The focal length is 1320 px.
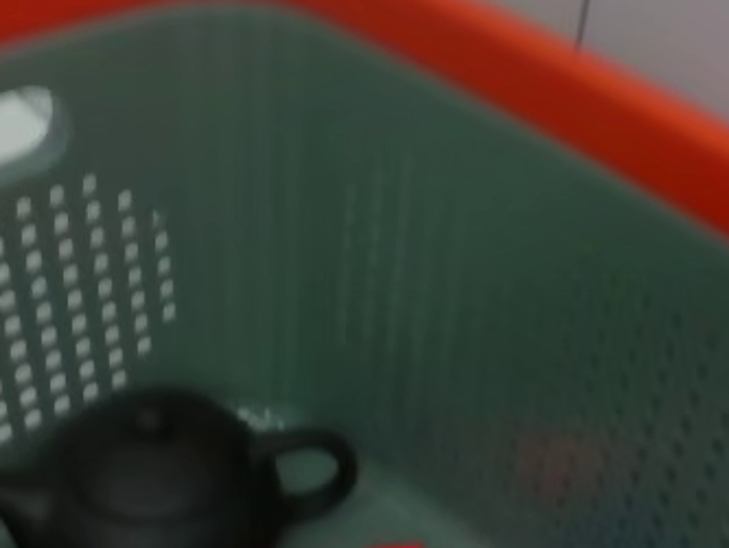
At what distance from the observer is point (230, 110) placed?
39.6 centimetres

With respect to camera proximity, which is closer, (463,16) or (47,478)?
(463,16)

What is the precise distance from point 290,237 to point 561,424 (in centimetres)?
10.8

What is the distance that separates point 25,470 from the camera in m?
0.408

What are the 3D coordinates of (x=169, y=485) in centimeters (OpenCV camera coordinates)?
(-5.7, 6.2, 39.5)

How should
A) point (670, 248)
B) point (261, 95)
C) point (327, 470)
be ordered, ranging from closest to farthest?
point (670, 248) < point (261, 95) < point (327, 470)

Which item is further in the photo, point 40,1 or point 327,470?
point 327,470

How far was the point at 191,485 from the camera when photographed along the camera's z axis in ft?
1.302

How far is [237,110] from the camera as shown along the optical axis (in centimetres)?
39.7

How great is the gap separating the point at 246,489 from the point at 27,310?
0.085 m

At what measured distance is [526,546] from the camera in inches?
16.66

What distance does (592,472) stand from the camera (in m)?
0.381

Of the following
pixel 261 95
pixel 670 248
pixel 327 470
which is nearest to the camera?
pixel 670 248

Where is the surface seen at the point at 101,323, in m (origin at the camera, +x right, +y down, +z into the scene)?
(-0.083, 0.016, 0.427)

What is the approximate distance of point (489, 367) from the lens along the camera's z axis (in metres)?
0.393

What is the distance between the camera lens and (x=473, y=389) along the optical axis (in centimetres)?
40.3

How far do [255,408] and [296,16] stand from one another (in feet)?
0.533

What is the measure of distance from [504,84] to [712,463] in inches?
4.40

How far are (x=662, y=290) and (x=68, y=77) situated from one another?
0.172 meters

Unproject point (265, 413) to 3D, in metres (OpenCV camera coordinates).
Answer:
(-0.035, 0.050, 0.482)

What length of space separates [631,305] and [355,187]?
98 millimetres

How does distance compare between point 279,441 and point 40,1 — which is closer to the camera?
point 40,1

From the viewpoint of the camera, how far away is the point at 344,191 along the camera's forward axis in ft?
1.314
